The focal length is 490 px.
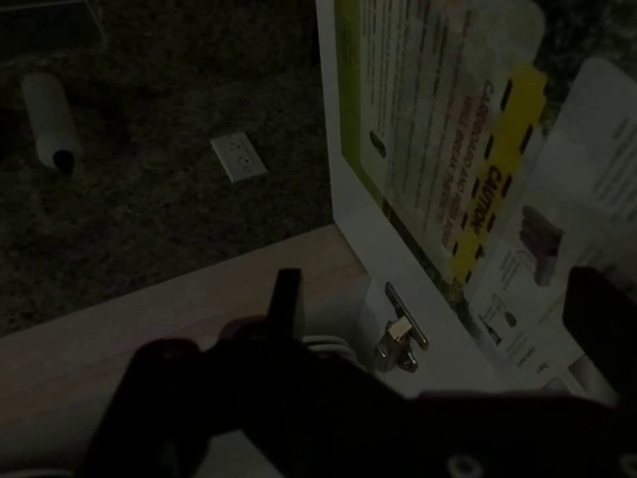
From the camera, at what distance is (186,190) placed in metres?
0.851

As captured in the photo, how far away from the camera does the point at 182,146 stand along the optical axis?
35.77 inches

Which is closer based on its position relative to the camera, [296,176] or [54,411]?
[54,411]

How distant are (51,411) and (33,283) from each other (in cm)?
42.7

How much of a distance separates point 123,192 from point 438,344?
65.2 centimetres

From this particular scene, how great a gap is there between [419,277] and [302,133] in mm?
673

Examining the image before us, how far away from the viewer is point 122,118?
3.057 feet

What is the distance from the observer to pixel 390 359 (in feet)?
1.474

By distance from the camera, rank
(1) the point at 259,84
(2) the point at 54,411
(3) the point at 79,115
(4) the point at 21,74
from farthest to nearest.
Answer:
(1) the point at 259,84, (3) the point at 79,115, (4) the point at 21,74, (2) the point at 54,411

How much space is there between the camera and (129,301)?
42.3 centimetres

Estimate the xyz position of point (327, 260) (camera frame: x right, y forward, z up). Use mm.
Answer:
(9, 466, -21)

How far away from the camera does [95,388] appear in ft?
1.229

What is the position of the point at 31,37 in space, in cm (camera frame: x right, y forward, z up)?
(-48.1, 85.1, 33.9)

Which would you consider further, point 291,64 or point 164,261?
point 291,64

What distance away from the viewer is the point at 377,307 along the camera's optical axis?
473 mm

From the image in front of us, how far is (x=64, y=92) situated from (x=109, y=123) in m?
0.085

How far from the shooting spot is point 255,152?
3.013 feet

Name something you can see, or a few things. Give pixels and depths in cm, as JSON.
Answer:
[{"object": "plates", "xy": [332, 344], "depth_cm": 48.6}]
